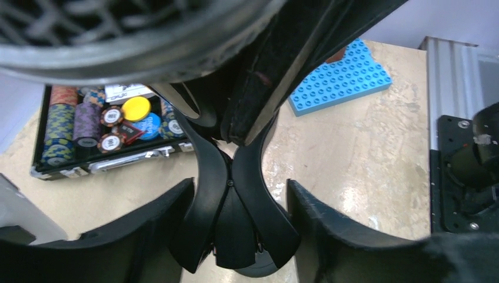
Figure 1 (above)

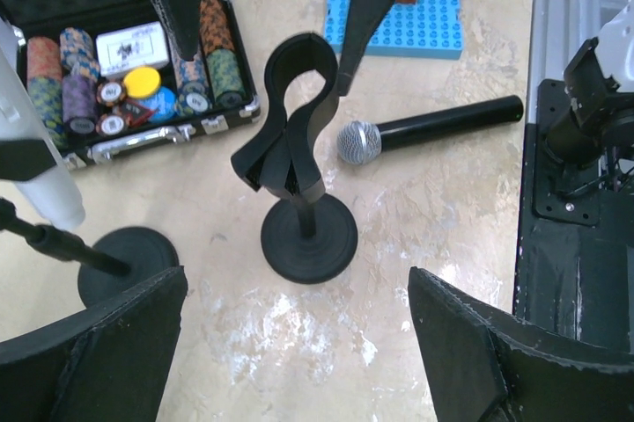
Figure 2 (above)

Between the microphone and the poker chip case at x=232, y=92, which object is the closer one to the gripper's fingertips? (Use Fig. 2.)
The microphone
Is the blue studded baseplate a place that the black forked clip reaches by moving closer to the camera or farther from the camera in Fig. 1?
Farther
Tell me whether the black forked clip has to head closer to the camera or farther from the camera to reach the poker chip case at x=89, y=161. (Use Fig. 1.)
Farther
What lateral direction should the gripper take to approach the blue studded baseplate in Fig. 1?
Right
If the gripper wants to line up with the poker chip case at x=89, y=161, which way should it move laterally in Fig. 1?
Left
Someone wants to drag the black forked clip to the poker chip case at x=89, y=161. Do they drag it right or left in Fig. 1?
Left
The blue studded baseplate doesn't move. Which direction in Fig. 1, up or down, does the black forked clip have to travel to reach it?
Up
